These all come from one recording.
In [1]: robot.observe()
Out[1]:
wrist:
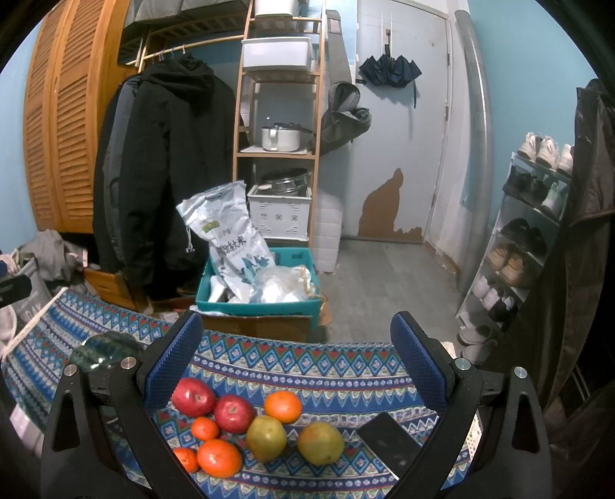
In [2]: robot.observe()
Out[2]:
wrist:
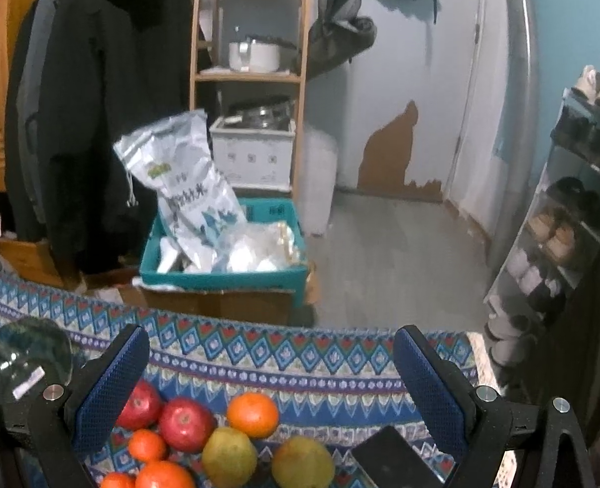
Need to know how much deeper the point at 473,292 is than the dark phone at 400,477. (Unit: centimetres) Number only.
85.7
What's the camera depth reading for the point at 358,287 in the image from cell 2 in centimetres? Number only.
111.4
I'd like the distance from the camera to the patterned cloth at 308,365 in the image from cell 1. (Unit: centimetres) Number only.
42.3
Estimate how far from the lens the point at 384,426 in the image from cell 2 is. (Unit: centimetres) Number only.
35.6
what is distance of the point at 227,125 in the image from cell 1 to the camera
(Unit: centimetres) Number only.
82.1
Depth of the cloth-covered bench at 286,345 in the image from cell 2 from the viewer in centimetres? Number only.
43.2
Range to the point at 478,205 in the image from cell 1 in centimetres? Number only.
105.2
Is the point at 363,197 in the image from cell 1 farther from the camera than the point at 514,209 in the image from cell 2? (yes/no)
yes
